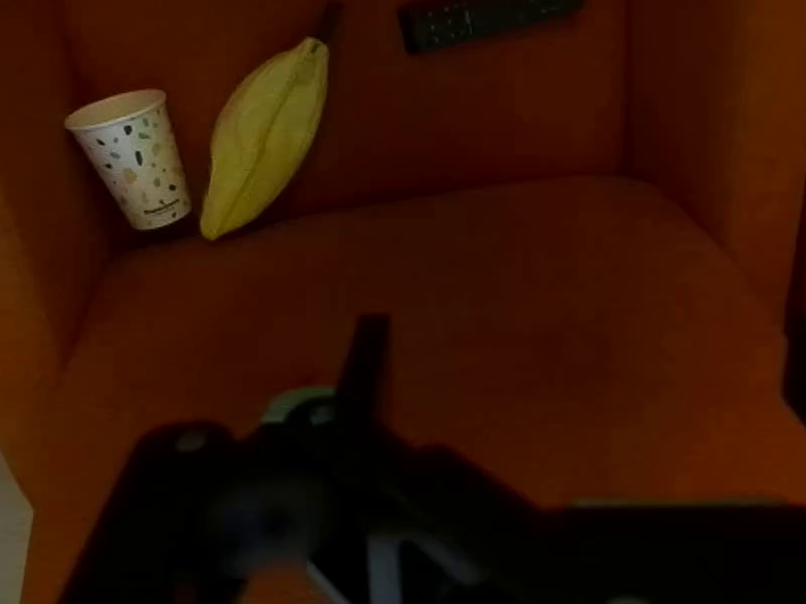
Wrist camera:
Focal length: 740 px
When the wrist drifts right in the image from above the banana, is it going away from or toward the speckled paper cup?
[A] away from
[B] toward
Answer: A
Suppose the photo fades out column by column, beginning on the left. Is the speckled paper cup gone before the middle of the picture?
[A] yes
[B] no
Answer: A
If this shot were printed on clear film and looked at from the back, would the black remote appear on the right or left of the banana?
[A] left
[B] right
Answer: A
